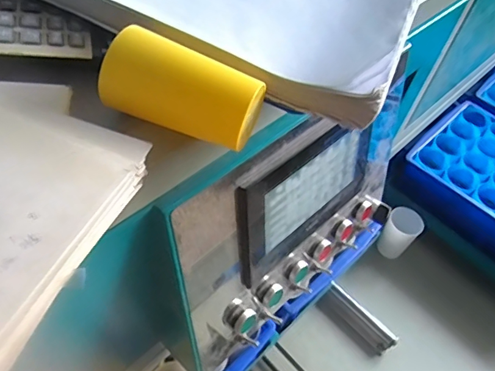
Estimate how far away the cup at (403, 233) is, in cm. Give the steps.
Endpoints: (415, 211), (378, 251)
Real size ≈ 10.8 cm
Apparent size = sqrt((415 - 378)^2 + (251 - 211)^2) = 54 px
Focal length ≈ 460 px
Distance = focal length * real size / apparent size = 460 * 10.8 / 54 = 92.0 cm
